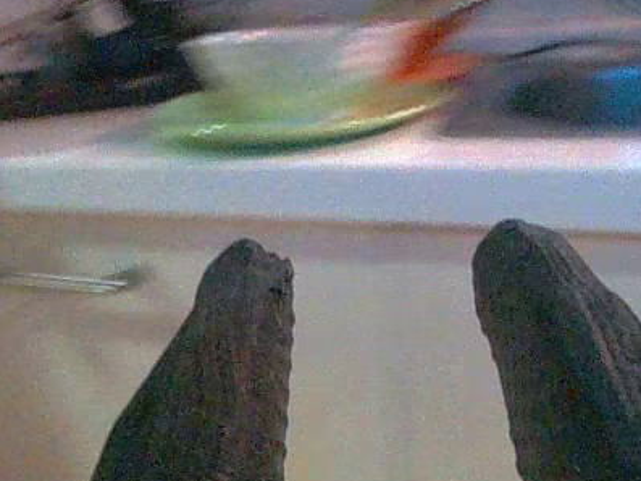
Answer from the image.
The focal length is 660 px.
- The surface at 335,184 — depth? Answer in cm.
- Approximately 38.0 centimetres
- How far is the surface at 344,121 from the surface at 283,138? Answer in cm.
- Approximately 5.3 centimetres
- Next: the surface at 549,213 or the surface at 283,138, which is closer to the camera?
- The surface at 549,213
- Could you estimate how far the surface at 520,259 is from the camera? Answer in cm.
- Approximately 8.8 centimetres
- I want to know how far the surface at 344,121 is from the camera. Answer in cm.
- Approximately 44.6 centimetres
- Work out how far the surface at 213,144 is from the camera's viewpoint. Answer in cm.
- Approximately 43.3 centimetres
